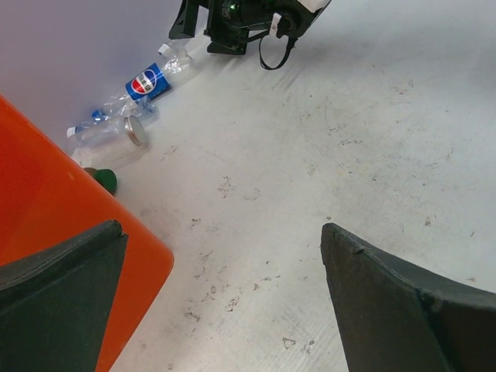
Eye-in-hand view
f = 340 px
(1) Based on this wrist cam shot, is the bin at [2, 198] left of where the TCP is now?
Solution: yes
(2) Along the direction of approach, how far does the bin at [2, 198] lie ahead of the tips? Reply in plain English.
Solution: 6.8 centimetres along the approach axis.
